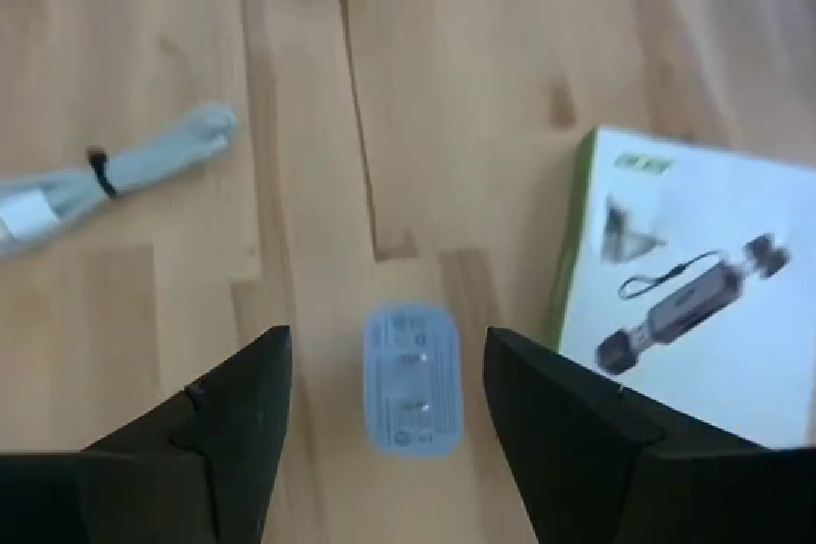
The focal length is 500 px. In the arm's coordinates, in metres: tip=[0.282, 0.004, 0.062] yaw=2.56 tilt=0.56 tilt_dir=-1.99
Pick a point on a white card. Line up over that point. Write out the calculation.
White card: at (700, 302)
Going straight down, the gripper lands at: (397, 355)
Offset right in the image ≈ 0.103 m
Offset up in the image ≈ 0.018 m
Image right, in the arm's axes = (cos(yaw), sin(yaw)) = (cos(2.56), sin(2.56)) = (-0.836, 0.549)
Image up, in the arm's axes = (-sin(yaw), cos(yaw)) = (-0.549, -0.836)
Move = offset right · image right + offset up · image up = 0.103 · (-0.836, 0.549) + 0.018 · (-0.549, -0.836) = (-0.096, 0.041) m
Goal = tip + move = (0.282, 0.004) + (-0.096, 0.041) = (0.186, 0.045) m
Distance to move = √((-0.096)² + 0.041²) = 0.104 m
Already lined up (within 0.02 m)? 0.104 ≥ 0.02, so no
